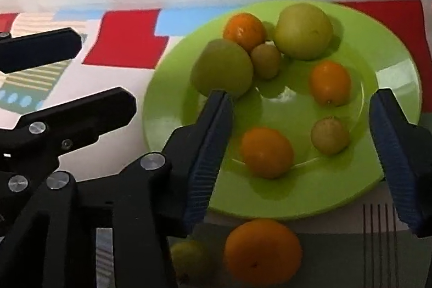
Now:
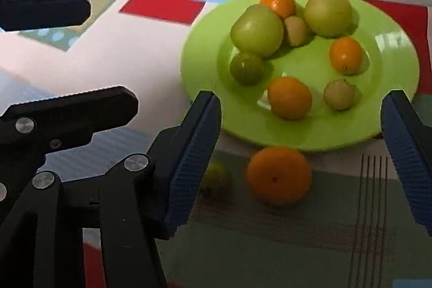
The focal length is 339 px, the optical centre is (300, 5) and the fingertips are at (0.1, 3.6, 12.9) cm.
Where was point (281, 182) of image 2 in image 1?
[263, 267]
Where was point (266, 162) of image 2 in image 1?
[244, 243]
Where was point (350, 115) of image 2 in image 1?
[347, 158]
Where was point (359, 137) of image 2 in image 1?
[360, 188]
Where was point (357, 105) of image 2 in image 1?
[353, 142]
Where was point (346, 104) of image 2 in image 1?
[341, 145]
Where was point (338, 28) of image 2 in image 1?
[317, 48]
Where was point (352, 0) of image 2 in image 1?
[331, 8]
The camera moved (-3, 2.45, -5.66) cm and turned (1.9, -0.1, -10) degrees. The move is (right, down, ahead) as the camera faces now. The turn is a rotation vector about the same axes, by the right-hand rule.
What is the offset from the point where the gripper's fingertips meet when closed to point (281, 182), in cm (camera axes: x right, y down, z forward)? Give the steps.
Same point in image 1: (263, 267)
Lens distortion: too large to triangulate
Depth by eye ~ 18.8 cm
Right of the camera ~ -1.2 cm
Down from the camera ~ 10.9 cm
From the fingertips = (right, down, depth) - fingertips = (-1.2, 10.9, 18.8) - (0.1, 3.6, 12.9) = (-1.3, 7.3, 5.9) cm
Is that point where the fingertips would close? no
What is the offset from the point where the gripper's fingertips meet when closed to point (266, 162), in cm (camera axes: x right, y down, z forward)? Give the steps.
Same point in image 1: (244, 243)
Lens distortion: too large to triangulate
Depth by eye ~ 19.7 cm
Right of the camera ~ -2.2 cm
Down from the camera ~ 9.9 cm
From the fingertips = (right, down, depth) - fingertips = (-2.2, 9.9, 19.7) - (0.1, 3.6, 12.9) = (-2.3, 6.3, 6.8) cm
Is that point where the fingertips would close? no
